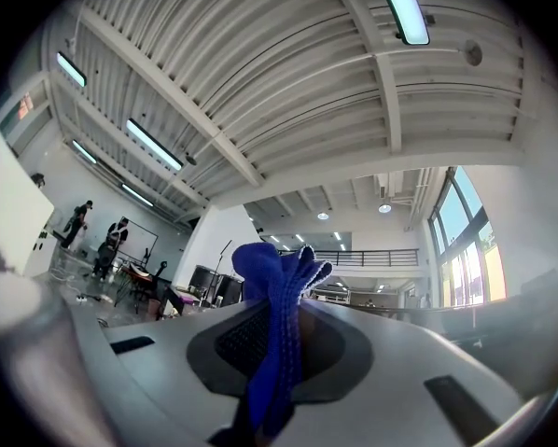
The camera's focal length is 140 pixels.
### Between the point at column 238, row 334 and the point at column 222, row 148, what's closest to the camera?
The nearer one is the point at column 238, row 334.

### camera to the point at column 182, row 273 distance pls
It's 2.37 m away.

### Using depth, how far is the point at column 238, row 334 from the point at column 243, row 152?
Close to 2.21 m.

